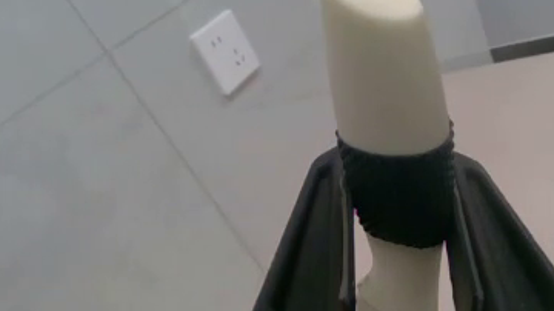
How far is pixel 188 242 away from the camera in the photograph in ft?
2.040

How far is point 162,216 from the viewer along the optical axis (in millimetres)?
598

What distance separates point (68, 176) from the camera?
52.5cm

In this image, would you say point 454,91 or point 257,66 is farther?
point 454,91

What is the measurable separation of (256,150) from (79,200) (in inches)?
10.24

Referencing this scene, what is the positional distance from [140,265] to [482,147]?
547 millimetres

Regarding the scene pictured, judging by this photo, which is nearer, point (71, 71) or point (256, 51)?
point (71, 71)

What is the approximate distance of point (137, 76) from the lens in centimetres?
59.3

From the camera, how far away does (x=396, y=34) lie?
3.16 inches

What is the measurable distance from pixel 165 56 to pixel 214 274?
272 millimetres

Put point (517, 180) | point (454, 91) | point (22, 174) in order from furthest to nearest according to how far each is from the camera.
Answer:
point (454, 91), point (517, 180), point (22, 174)

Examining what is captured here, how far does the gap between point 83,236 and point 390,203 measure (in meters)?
0.487

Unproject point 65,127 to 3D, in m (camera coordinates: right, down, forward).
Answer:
(-0.202, -0.026, 0.528)

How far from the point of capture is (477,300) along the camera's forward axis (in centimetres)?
7.5

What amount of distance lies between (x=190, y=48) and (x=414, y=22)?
59.3cm

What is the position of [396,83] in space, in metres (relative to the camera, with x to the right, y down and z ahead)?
(0.020, -0.012, 0.084)

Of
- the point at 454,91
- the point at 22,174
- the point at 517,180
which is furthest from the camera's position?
the point at 454,91

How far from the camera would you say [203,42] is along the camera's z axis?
2.183 ft

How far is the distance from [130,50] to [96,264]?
232mm

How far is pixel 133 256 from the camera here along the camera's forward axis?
567mm

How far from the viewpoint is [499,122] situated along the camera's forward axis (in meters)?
0.824

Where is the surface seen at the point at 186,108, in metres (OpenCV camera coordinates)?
(-0.106, -0.056, 0.639)

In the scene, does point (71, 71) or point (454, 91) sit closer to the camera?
point (71, 71)
